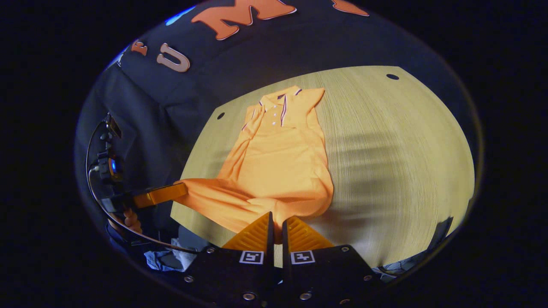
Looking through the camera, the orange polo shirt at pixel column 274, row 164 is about 30.0 centimetres away.
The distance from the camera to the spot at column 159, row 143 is 81.3 centimetres.
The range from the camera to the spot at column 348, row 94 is 32.2 centimetres.
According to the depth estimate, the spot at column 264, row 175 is 29.4 centimetres from the camera.
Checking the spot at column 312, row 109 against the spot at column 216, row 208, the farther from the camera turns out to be the spot at column 312, row 109.
